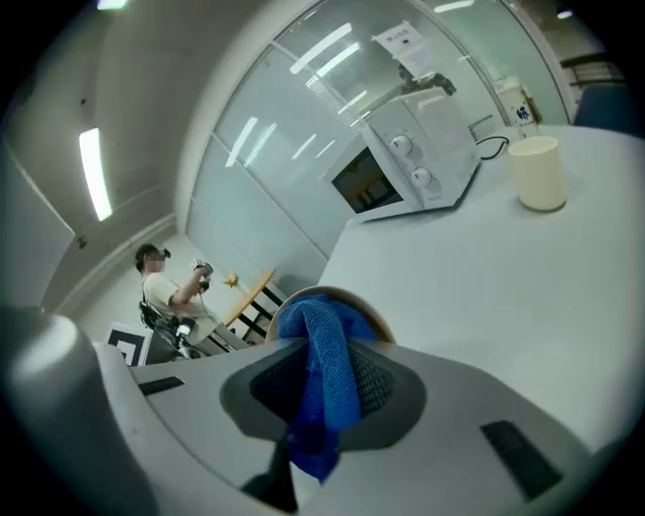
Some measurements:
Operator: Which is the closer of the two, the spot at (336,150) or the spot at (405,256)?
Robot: The spot at (405,256).
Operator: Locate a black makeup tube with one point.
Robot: I can't tell, because I don't see any black makeup tube.
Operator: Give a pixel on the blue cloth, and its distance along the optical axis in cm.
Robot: (323,342), 8 cm
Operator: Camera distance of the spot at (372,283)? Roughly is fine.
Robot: 30 cm.
